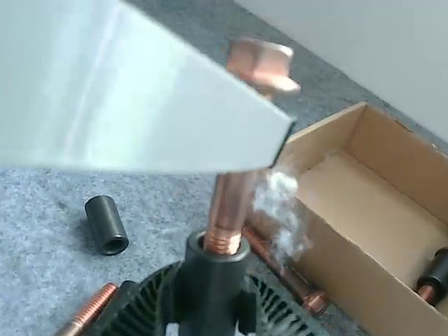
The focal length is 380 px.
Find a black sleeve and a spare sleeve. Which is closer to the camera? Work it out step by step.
Black sleeve: at (210, 296), depth ≈ 10.5 cm
Spare sleeve: at (107, 224), depth ≈ 22.1 cm
Comparison: 10.5 < 22.1
Closer: black sleeve
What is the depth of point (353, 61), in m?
0.478
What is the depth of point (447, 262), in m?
0.264
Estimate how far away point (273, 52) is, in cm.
8.9
